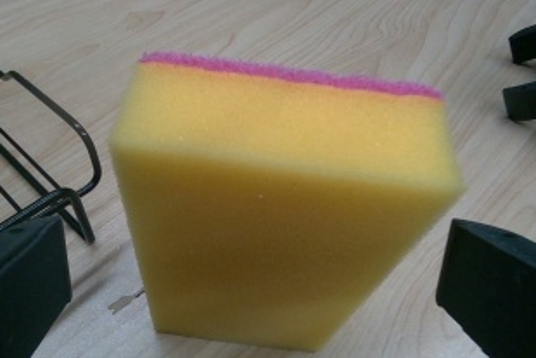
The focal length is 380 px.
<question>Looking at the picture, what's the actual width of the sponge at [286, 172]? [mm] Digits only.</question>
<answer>67</answer>
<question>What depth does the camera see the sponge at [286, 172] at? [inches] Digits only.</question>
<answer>2.9</answer>
